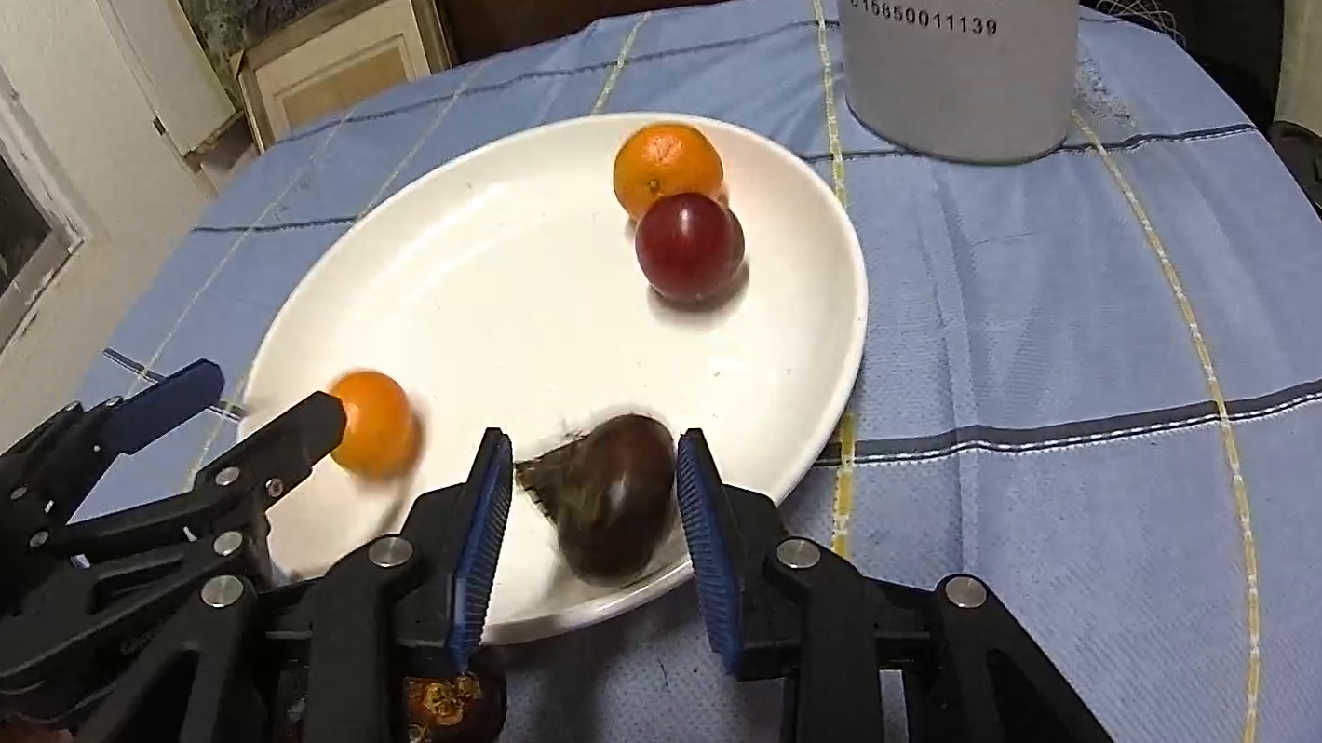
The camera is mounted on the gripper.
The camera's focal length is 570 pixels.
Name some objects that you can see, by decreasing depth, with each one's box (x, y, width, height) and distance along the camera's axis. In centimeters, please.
- white plate: [240, 114, 628, 529]; 26.5 cm
- yellow fruit: [613, 122, 111, 99]; 22.4 cm

